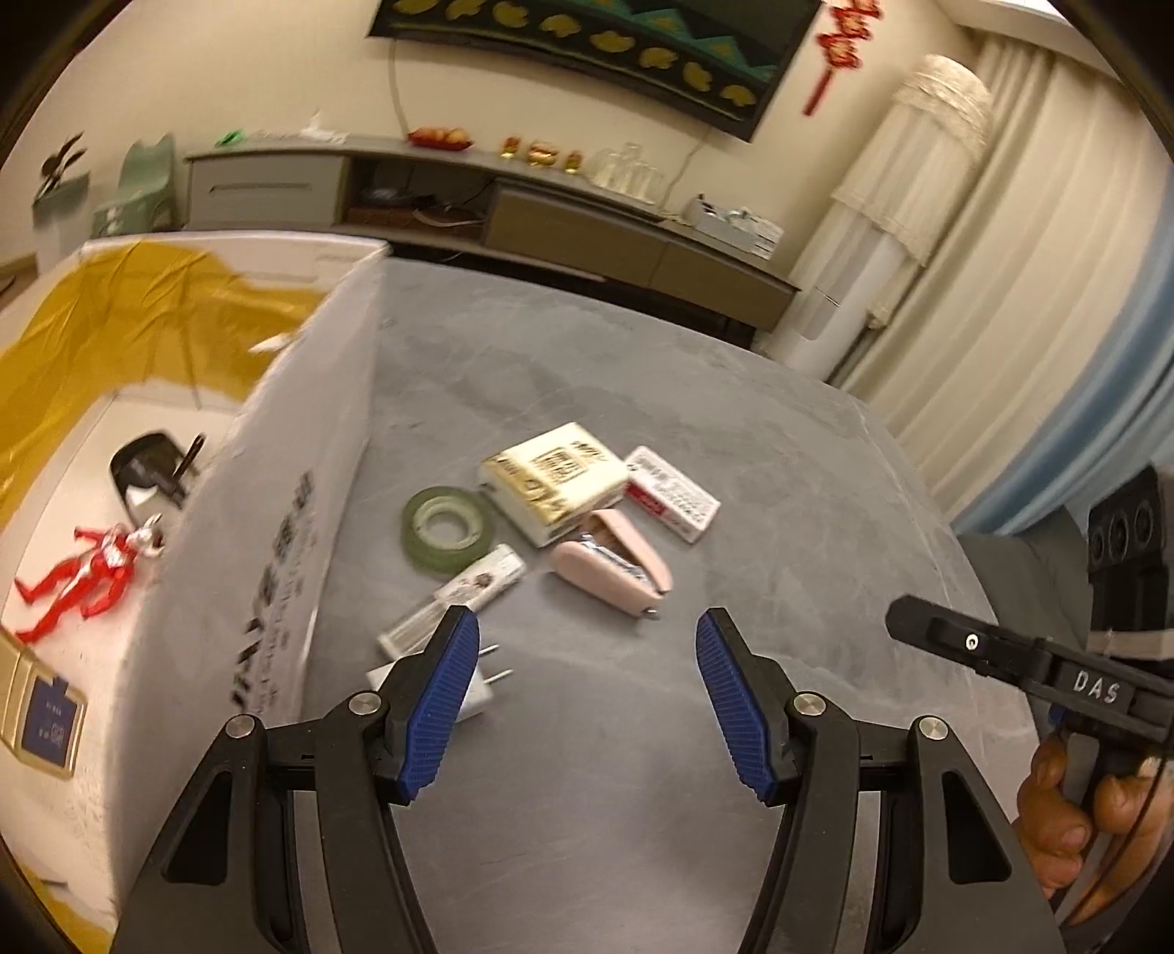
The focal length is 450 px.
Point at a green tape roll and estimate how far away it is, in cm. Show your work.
Position in the image: (434, 555)
Edges: (401, 516), (492, 543)
Size in pixels = sqrt((492 - 401)^2 + (543 - 516)^2) = 95 px
True size ≈ 4.8 cm
Distance = focal length * true size / size in pixels = 450 * 4.8 / 95 = 22.7 cm
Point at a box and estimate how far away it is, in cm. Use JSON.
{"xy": [560, 475], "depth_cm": 24.5}
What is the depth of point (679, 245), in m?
1.309
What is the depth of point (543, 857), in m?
0.138
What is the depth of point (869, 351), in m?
1.605
